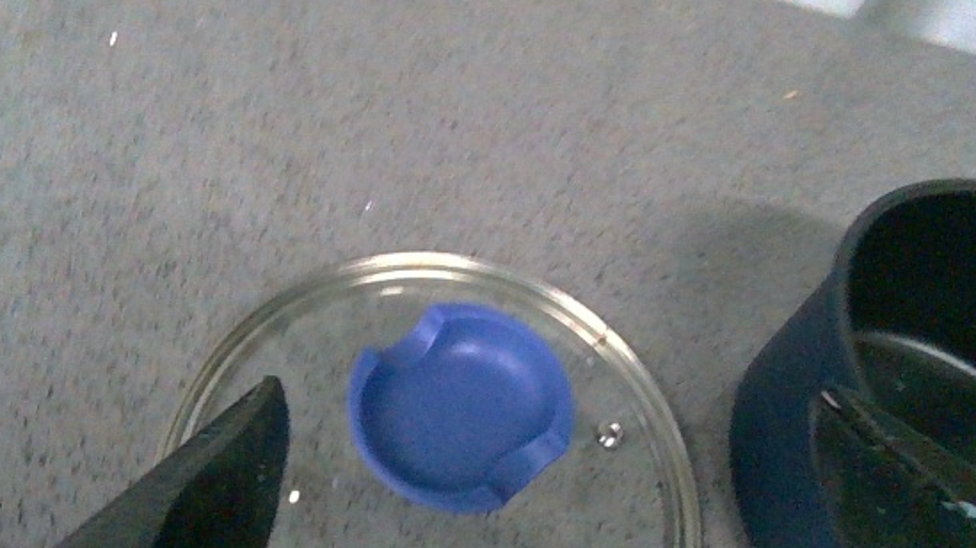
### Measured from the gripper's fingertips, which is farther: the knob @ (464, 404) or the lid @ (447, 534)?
lid

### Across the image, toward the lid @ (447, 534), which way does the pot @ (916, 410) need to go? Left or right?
left

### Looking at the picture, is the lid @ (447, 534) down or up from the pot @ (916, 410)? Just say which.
down

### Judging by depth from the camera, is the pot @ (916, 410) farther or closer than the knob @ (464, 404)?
farther

